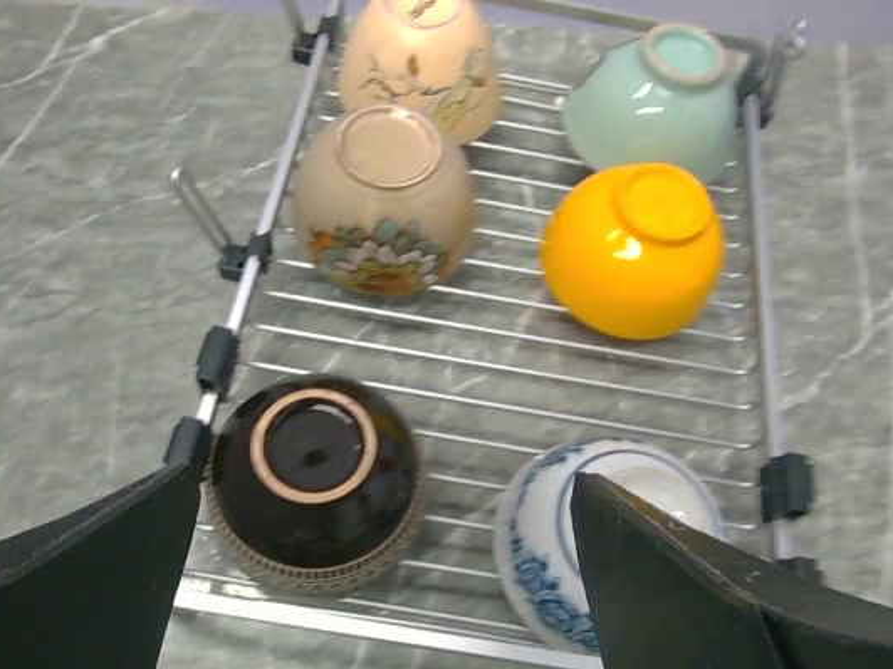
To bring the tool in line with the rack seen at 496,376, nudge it right.
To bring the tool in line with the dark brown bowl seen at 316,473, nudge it left.
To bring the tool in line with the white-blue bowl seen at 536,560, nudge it right.
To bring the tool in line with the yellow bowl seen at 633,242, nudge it right.
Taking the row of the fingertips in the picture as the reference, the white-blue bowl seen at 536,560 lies below it.
